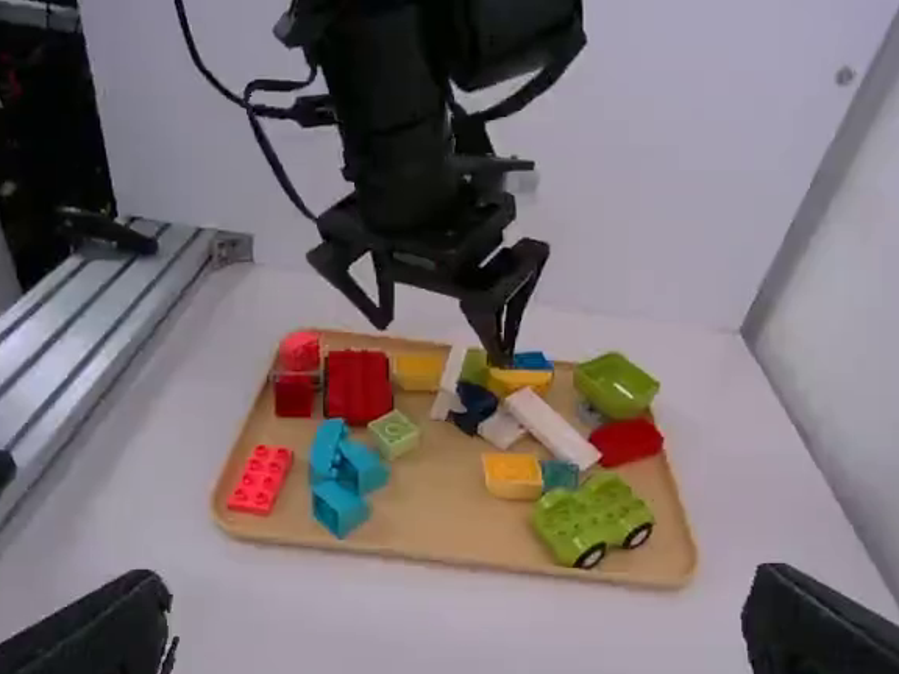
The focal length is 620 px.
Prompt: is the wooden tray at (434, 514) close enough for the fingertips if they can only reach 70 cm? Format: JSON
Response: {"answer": true}

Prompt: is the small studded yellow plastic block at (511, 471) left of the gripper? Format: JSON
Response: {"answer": false}

